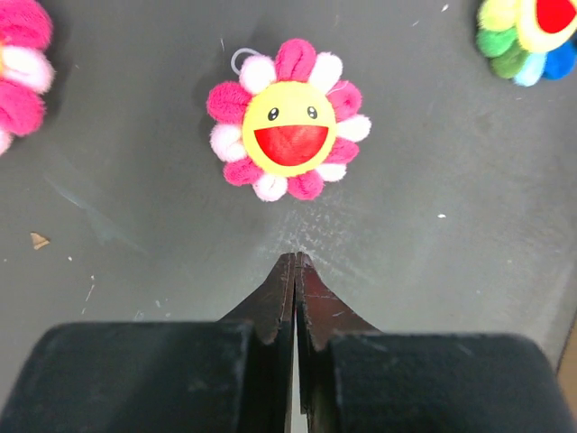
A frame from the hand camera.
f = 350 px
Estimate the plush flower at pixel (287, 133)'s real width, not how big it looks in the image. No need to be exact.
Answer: about 7cm
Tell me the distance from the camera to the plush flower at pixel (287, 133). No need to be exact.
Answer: about 14cm
